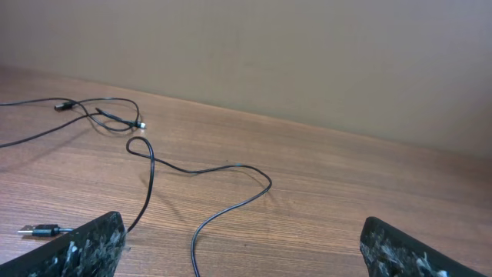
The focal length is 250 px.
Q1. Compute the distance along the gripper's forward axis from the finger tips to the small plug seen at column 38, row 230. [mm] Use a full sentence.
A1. Along where the gripper points, the separation between its tips and the small plug seen at column 38, row 230 is 110 mm.

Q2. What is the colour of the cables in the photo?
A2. The cables are black.

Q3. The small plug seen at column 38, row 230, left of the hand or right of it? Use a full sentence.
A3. Relative to the gripper, the small plug seen at column 38, row 230 is on the left.

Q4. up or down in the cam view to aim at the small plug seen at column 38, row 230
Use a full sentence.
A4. Judging by the wrist camera, the tool tip reaches alignment with the small plug seen at column 38, row 230 by moving down.

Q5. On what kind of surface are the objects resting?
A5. The objects are resting on a brown surface with a wood-grain appearance.

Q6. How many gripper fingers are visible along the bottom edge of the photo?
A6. There are two gripper fingers visible.

